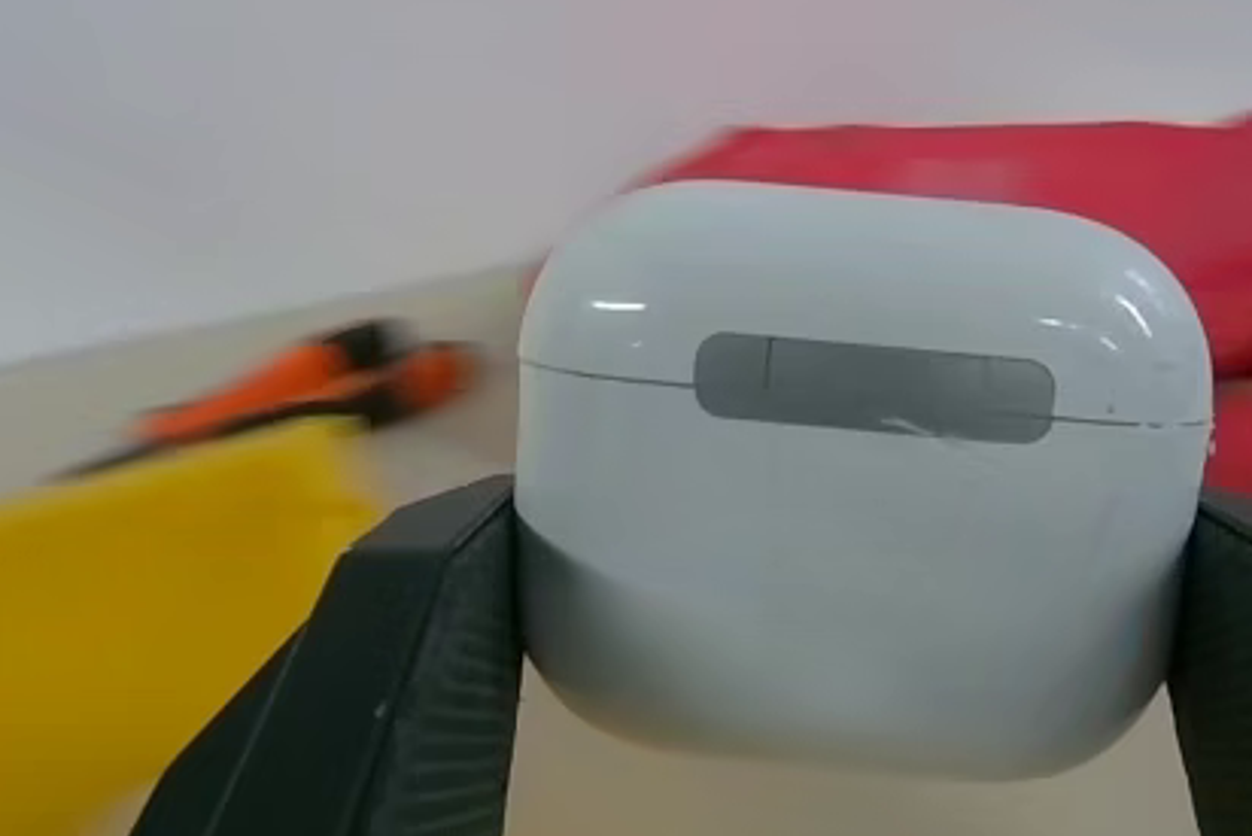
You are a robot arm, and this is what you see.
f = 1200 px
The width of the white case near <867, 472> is 0.05 meters.
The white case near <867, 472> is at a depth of 0.09 meters.
